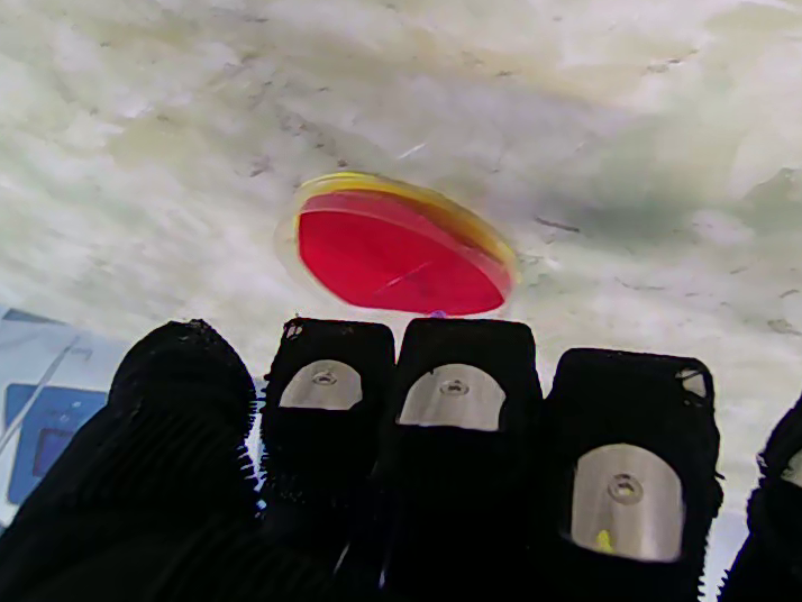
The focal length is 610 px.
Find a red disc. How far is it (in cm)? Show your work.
Position in the image: (392, 265)
Edge pixels: (297, 239), (503, 268)
Size in the image = √((503 - 297)² + (268 - 239)²) = 208 px
Actual size ≈ 7.4 cm
Depth = focal length · actual size / size in the image = 610 · 7.4 / 208 = 21.7 cm
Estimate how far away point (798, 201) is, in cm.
14.8
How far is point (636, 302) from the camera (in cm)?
21.1
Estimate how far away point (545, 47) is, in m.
0.129
